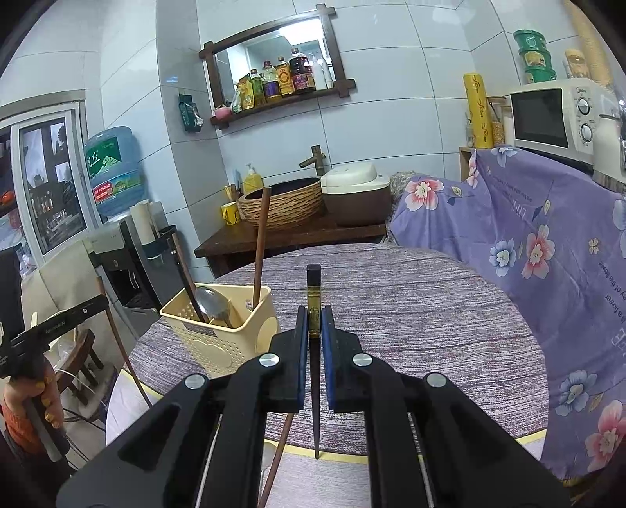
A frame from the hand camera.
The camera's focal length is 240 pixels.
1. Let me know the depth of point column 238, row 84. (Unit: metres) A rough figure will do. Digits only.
0.96
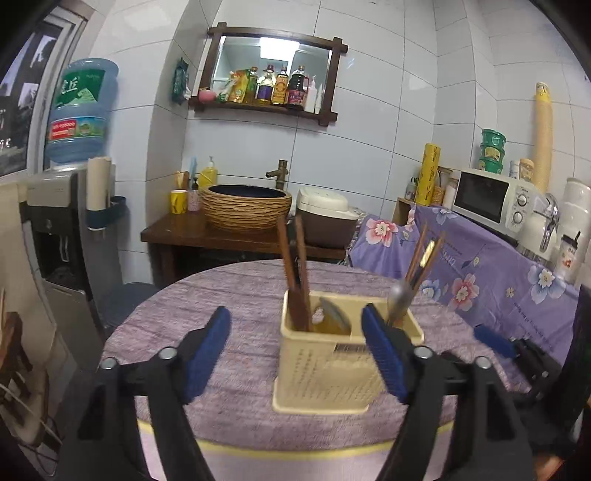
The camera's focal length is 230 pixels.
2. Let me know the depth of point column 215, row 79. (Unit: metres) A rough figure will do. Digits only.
0.91
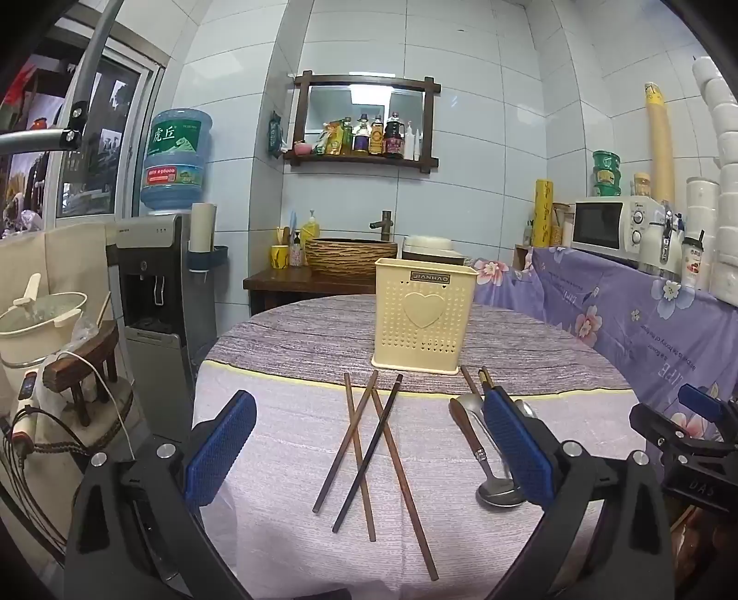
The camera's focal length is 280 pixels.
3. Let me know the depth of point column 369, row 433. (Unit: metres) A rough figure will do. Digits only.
0.28
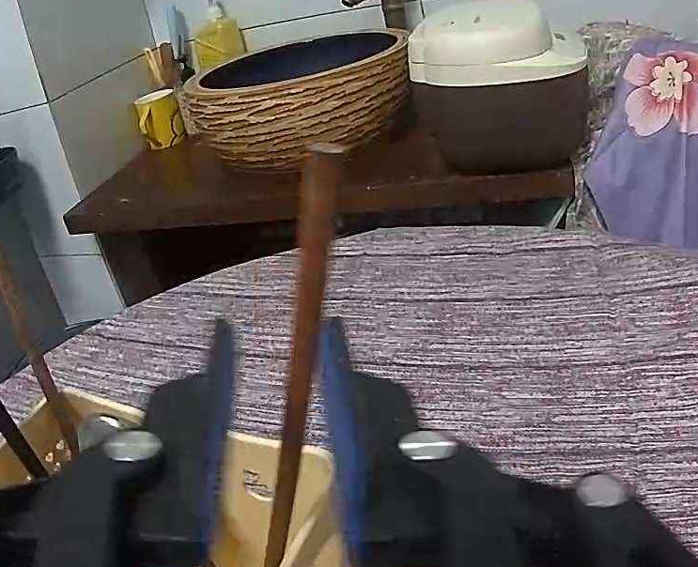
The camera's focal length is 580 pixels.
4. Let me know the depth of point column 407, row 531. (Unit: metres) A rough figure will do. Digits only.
0.07
